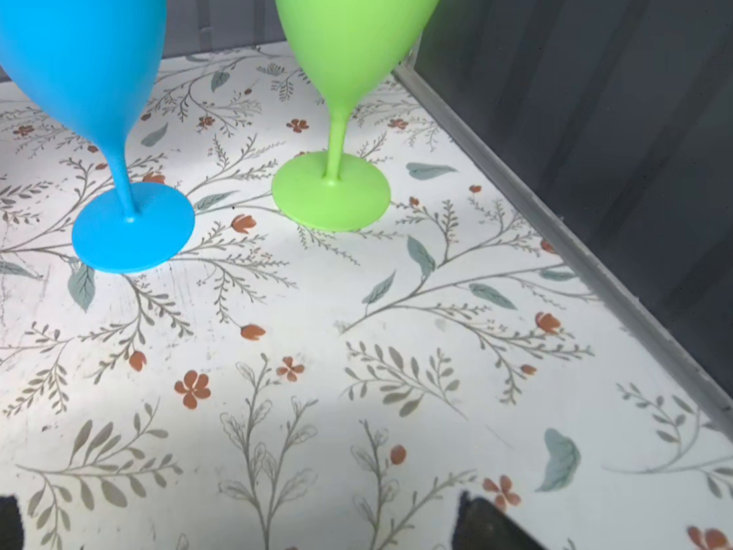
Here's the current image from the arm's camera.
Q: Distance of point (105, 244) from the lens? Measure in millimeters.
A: The camera is 229 millimeters from point (105, 244).
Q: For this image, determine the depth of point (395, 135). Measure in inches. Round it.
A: I'd say 14 inches.
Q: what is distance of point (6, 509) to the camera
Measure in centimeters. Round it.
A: The depth is 7 centimeters.
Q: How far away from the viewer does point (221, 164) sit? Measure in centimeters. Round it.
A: Point (221, 164) sits about 30 centimeters away.
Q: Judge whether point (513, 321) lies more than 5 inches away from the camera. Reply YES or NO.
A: YES
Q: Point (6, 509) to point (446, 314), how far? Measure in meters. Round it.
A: Around 0.20 meters, point to point.
